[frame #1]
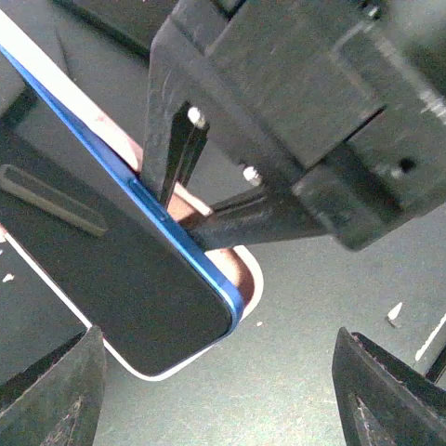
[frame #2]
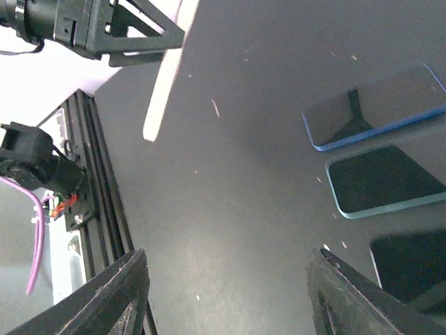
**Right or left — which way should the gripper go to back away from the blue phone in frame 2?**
Left.

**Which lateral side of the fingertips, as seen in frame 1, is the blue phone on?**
Left.

